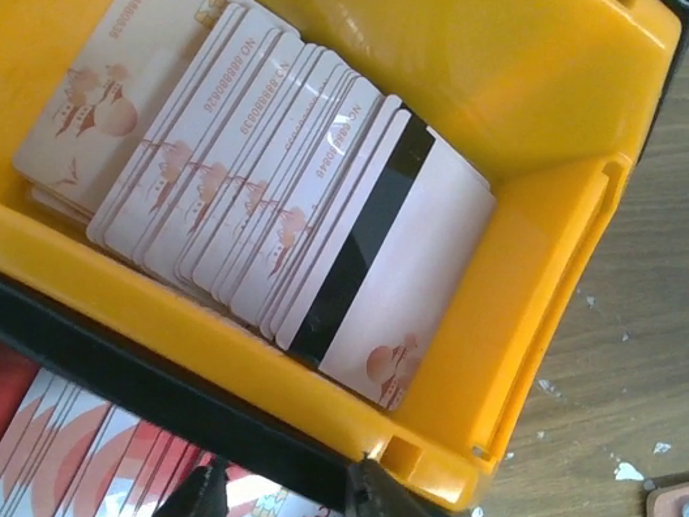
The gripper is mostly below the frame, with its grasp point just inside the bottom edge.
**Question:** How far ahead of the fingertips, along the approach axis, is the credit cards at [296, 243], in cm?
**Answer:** For the fingertips to be even with the credit cards at [296, 243], the arm must advance 7.9 cm.

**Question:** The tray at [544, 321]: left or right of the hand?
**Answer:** To center on the tray at [544, 321], the arm must translate right.

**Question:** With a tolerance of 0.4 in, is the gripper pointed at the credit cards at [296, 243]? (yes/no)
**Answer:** no

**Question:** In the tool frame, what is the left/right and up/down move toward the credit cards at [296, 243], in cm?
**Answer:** The sideways and vertical offset from the gripper's axis to the credit cards at [296, 243] is 0.4 cm to the right and 2.3 cm up.

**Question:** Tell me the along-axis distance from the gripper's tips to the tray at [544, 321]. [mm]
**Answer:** Along where the gripper points, the separation between its tips and the tray at [544, 321] is 61 mm.

